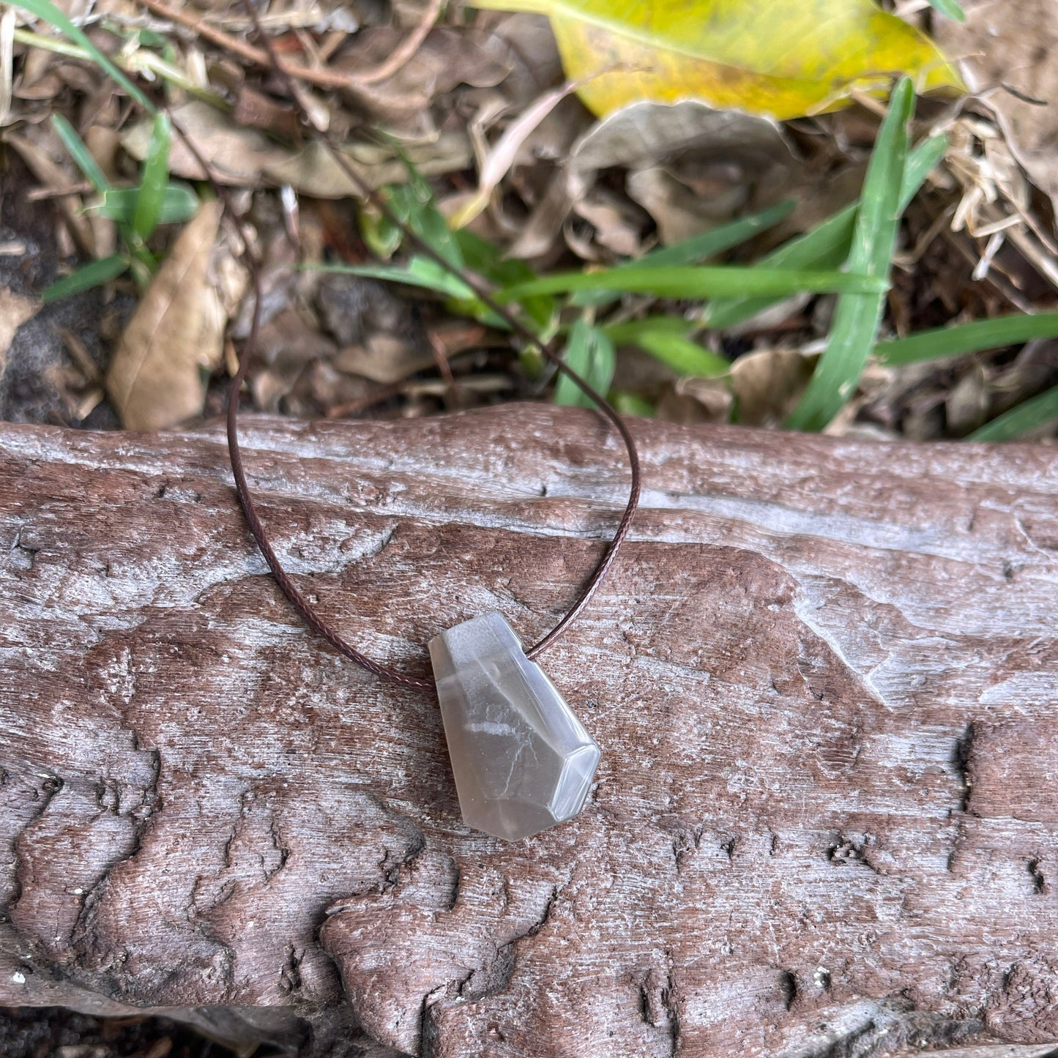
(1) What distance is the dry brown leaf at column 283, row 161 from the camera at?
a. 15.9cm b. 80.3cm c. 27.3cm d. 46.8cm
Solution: c. 27.3cm
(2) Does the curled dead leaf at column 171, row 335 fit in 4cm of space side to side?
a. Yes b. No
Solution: a. Yes
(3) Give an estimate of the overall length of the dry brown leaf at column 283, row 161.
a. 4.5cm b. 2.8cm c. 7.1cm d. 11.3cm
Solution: c. 7.1cm
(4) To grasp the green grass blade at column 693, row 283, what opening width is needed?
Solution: 0.6cm
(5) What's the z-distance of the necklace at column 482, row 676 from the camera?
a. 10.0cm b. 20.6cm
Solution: b. 20.6cm
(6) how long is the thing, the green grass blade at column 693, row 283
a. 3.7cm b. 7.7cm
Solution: b. 7.7cm
